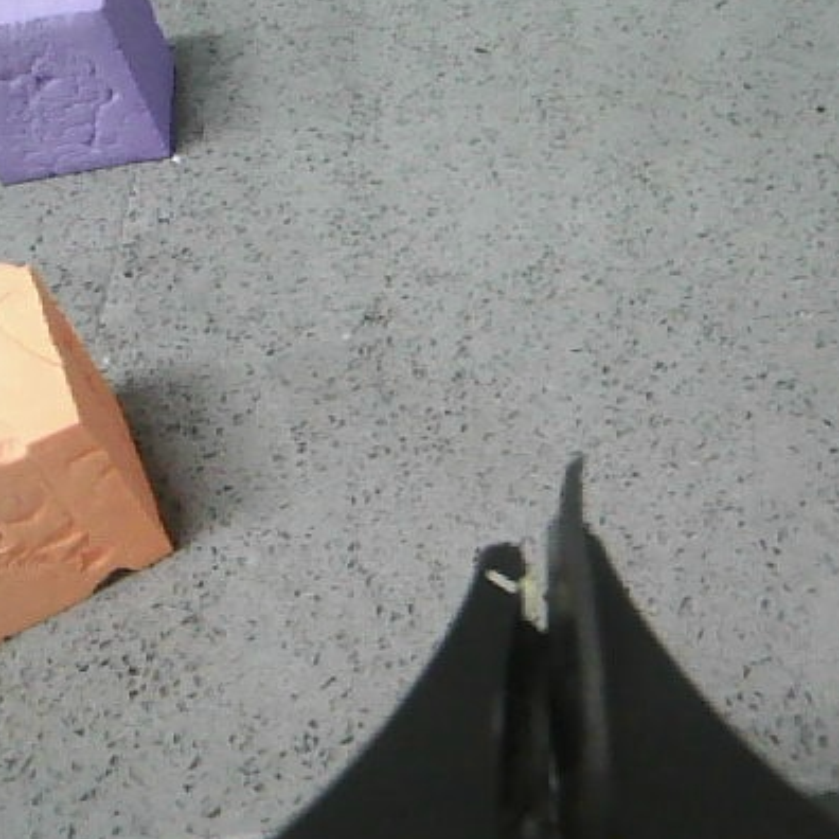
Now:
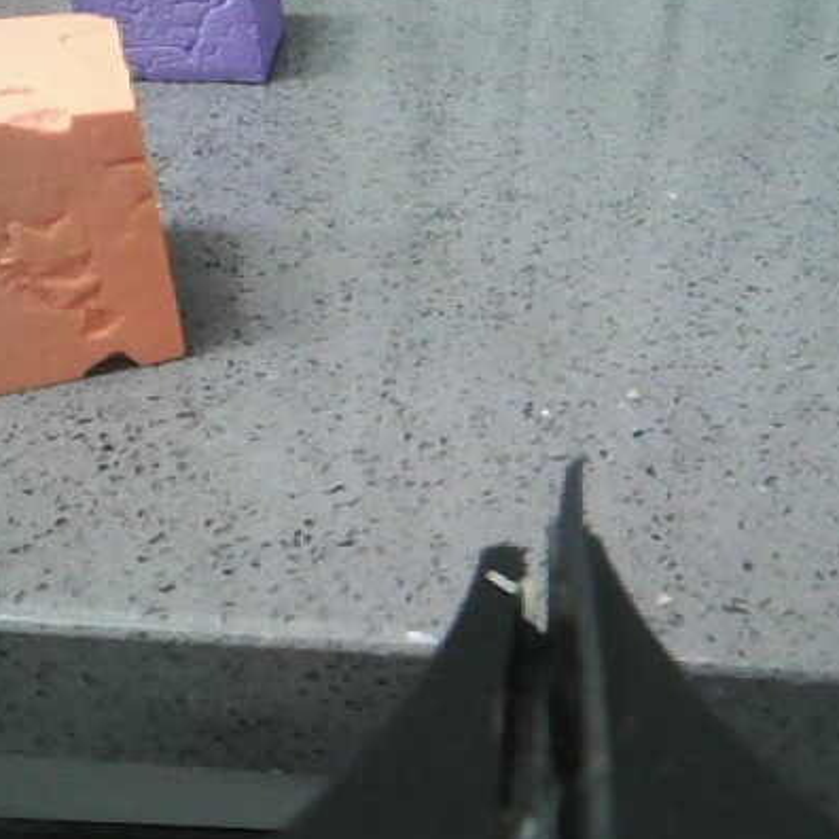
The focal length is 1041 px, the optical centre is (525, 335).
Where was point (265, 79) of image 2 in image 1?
[171, 152]
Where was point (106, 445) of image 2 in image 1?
[131, 668]
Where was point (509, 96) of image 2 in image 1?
[411, 128]
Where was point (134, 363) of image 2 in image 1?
[132, 570]
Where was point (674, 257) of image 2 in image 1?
[587, 335]
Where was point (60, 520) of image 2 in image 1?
[113, 758]
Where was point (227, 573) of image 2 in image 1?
[258, 789]
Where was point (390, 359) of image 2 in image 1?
[351, 518]
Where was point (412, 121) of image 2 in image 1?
[323, 186]
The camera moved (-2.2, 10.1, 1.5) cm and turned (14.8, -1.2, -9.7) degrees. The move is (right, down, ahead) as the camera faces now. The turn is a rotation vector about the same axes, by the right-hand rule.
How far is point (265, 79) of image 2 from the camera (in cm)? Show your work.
In image 1: (171, 152)
Lens distortion: small
With the camera's turn undone = (171, 152) rotated by (-14.8, 1.2, 9.7) degrees = (214, 368)
Parallax in y = 368 - 79 = 289 px
Pixels from centre = 368 - 335 = 33 px
Depth = (focal length * move down - pixels from centre * move ahead) / parallax = (1041 * 10.1 - 33 * 1.5) / 289 = (10514.1 - 49.5) / 289 = 10464.6 / 289 = 36.2 cm
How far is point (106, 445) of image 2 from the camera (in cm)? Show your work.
In image 1: (131, 668)
Lens distortion: small
With the camera's turn undone = (131, 668) rotated by (-14.8, 1.2, 9.7) degrees = (31, 911)
Parallax in y = 911 - 445 = 466 px
Pixels from centre = 911 - 335 = 576 px
Depth = (focal length * move down - pixels from centre * move ahead) / parallax = (1041 * 10.1 - 576 * 1.5) / 466 = (10514.1 - 864) / 466 = 9650.1 / 466 = 20.7 cm
